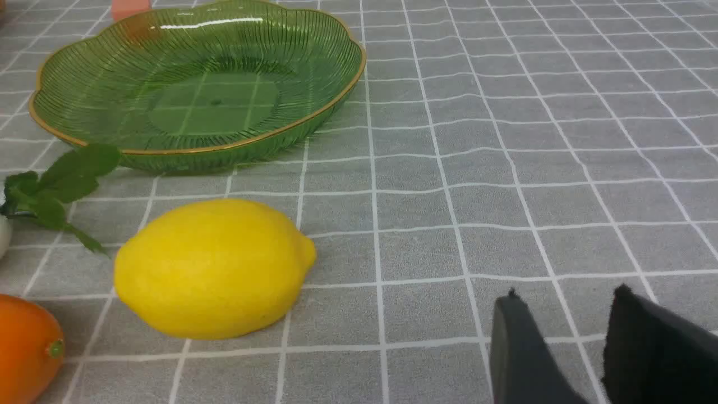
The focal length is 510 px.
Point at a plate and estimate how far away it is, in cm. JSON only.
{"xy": [208, 83], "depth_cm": 44.3}
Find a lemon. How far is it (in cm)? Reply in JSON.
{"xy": [213, 265], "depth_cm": 21.7}
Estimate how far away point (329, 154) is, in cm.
36.2
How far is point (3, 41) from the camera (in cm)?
51.5
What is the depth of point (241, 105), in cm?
41.5
